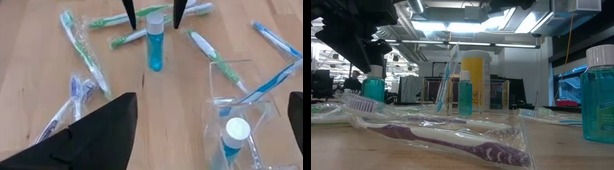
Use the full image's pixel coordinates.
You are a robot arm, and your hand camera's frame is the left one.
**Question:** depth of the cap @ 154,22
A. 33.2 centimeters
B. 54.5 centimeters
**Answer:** A

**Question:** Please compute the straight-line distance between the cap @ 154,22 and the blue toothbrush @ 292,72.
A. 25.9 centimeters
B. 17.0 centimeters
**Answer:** B

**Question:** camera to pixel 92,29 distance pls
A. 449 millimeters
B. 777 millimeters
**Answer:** A

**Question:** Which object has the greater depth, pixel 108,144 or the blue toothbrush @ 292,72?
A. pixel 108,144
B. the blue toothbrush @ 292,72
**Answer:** B

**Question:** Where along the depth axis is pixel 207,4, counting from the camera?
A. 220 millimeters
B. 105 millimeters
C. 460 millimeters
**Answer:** C

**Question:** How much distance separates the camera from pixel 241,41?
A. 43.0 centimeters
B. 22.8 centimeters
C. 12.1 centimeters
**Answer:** A

